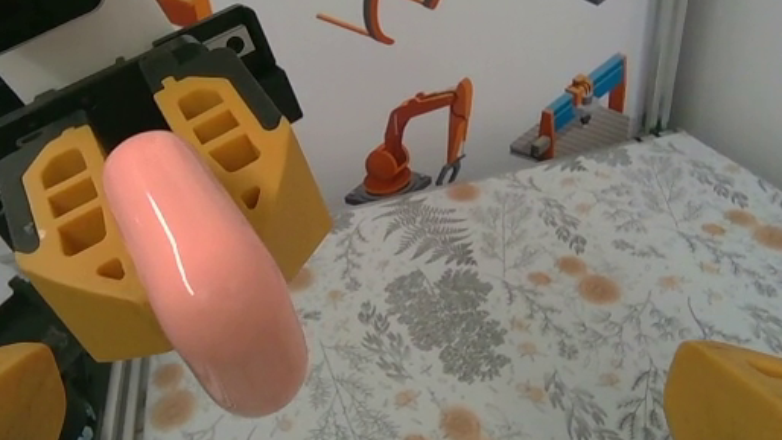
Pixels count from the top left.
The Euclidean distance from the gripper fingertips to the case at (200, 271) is 3.1 cm.
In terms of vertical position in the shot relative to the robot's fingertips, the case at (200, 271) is further up.
